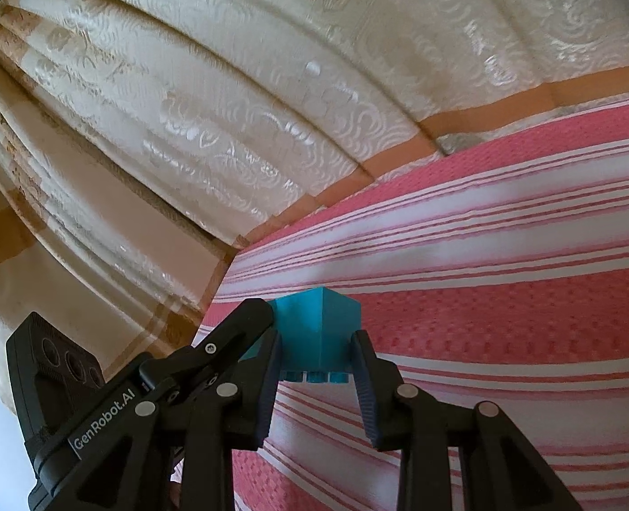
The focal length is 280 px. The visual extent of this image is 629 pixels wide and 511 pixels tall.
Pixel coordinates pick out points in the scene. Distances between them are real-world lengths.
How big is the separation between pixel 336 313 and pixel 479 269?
0.117 metres

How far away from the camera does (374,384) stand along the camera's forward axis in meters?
0.079

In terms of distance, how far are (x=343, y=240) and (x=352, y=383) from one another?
0.172 metres

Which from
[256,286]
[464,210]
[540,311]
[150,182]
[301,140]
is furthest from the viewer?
[150,182]

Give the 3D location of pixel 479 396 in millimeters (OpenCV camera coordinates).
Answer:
(92, 77, 118)

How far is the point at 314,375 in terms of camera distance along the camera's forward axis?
10.9cm

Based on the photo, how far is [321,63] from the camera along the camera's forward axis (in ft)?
0.710

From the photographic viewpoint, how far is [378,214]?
299 millimetres

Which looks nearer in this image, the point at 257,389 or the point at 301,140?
the point at 257,389

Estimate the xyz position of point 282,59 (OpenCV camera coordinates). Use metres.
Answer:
(-0.031, -0.189, 0.215)

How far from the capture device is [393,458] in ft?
0.422

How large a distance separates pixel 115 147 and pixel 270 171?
33.9cm

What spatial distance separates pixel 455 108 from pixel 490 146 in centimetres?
5.3

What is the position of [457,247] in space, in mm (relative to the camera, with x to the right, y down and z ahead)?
(111, -7, 194)

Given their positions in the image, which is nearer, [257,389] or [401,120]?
[257,389]

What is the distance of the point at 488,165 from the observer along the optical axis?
0.212m

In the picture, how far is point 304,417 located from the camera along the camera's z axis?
0.199 metres

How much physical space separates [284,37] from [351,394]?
1.018 feet

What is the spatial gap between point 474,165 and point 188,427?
0.288 meters

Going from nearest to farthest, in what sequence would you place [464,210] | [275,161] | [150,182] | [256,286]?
[464,210], [275,161], [256,286], [150,182]

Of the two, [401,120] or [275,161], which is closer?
[401,120]

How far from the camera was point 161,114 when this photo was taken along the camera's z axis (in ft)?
1.064

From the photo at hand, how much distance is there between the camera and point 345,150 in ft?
1.015
